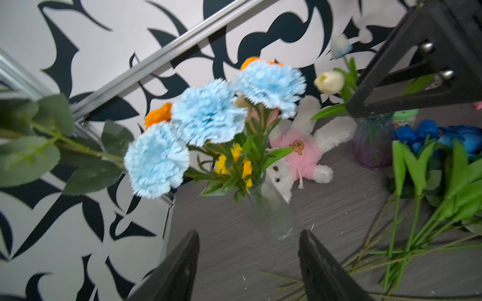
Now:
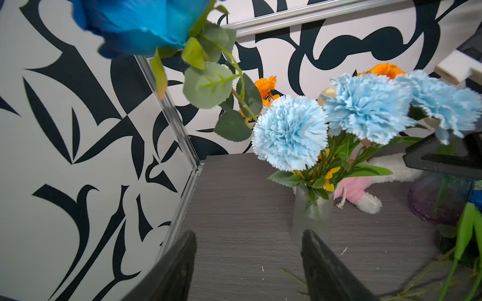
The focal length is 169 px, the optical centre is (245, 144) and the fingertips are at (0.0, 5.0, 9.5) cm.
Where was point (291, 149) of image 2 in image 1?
[149, 178]
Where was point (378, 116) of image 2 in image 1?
[206, 121]
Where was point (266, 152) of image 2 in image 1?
[137, 187]
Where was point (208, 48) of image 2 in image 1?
[17, 126]
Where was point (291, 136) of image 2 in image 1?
[145, 166]
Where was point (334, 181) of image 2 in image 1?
[252, 176]
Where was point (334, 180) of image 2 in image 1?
[252, 174]
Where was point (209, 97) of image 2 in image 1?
[33, 168]
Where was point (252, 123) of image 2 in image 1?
[124, 163]
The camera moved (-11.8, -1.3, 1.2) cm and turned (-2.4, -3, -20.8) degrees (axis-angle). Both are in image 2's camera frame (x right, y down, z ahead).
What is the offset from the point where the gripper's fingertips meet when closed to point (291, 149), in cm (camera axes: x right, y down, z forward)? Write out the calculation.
Same point in image 1: (149, 178)
Lens distortion: small
Corrected for the turn = (149, 178) rotated by (2.4, 3, 20.8) degrees = (156, 137)
Shift in x = 156 - 291 = -135 px
Pixels from centre = 156 - 245 = -89 px
Depth = (focal length * move right - pixels from centre * move ahead) / shift = (169 * (-11.8) - (-89) * 1.2) / (-135) = (-1994.2 - (-106.8)) / (-135) = -1887.4 / (-135) = 14.0 cm
Right of the camera = (x - centre x) * depth / focal length = (291 - 245) * 14.0 / 169 = 3.8 cm
Down from the camera = (y - centre y) * depth / focal length = (149 - 144) * 14.0 / 169 = 0.4 cm
Offset = (right, down, depth) - fingertips = (3.8, 0.4, 14.0) - (0.0, 5.0, 9.5) = (3.8, -4.6, 4.5) cm
Would closing now pinch that exact spot? no
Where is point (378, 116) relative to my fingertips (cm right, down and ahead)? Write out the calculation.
Same point in image 1: (206, 121)
Lens distortion: small
Corrected for the turn = (206, 121) rotated by (2.4, 3, 20.8) degrees = (227, 103)
Shift in x = 227 - 378 = -151 px
Pixels from centre = 227 - 245 = -18 px
Depth = (focal length * move right - pixels from centre * move ahead) / shift = (169 * (-11.8) - (-18) * 1.2) / (-151) = (-1994.2 - (-21.6)) / (-151) = -1972.6 / (-151) = 13.1 cm
Right of the camera: about 10.3 cm
Down from the camera: about -2.0 cm
Offset = (right, down, depth) - fingertips = (10.3, -2.0, 13.1) - (0.0, 5.0, 9.5) = (10.3, -7.0, 3.6) cm
Would closing now pinch that exact spot? no
